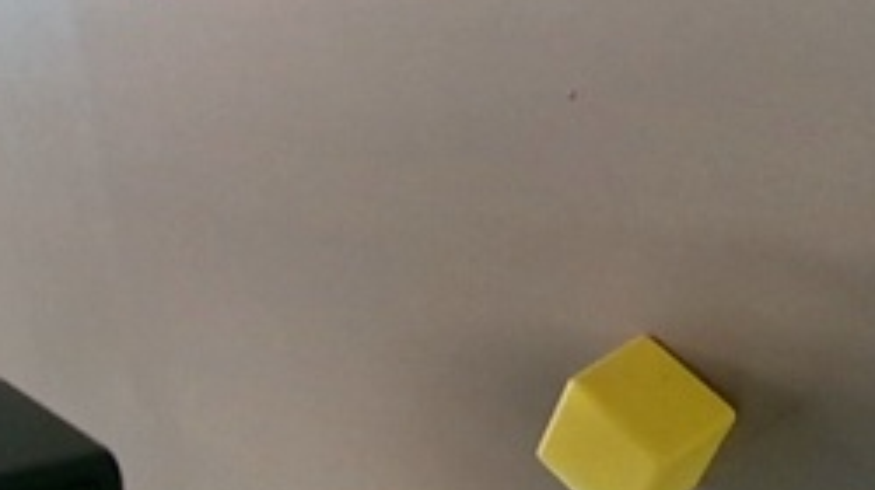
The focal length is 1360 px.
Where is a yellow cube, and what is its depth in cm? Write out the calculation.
Location: (635, 432)
Edges: (572, 379), (692, 485)
Apparent size = √((692 - 572)² + (485 - 379)²) = 160 px
Physical size ≈ 6.3 cm
Depth = focal length × physical size / apparent size = 1360 × 6.3 / 160 = 53.5 cm
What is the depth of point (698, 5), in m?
0.488
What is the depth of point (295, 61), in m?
0.676
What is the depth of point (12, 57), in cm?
90.9
